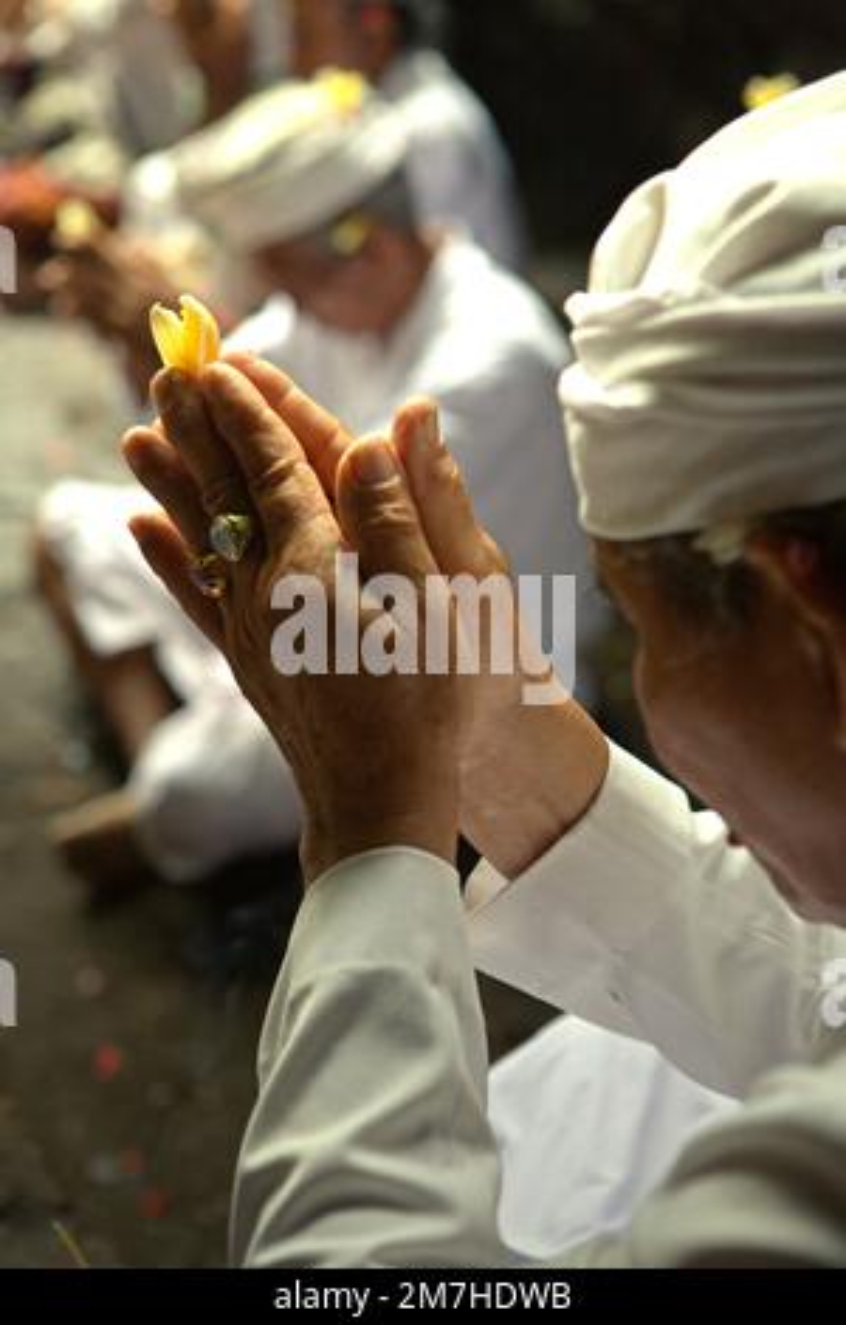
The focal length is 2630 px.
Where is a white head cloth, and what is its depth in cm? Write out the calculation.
Location: (289, 162)
Edge pixels: (184, 204), (396, 114)
Apparent size = √((396 - 184)² + (204 - 114)²) = 230 px
Physical size ≈ 24.1 cm
Distance from the camera = focal length · physical size / apparent size = 2630 · 24.1 / 230 = 275.6 cm
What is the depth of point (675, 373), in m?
1.592
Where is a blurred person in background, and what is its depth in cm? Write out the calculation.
Location: (362, 367)
Edge pixels: (108, 880), (401, 119)
Apparent size = √((401 - 108)² + (880 - 119)²) = 815 px
Physical size ≈ 84.8 cm
Distance from the camera = focal length · physical size / apparent size = 2630 · 84.8 / 815 = 273.6 cm
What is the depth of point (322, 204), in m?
2.720
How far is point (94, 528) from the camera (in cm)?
302.9
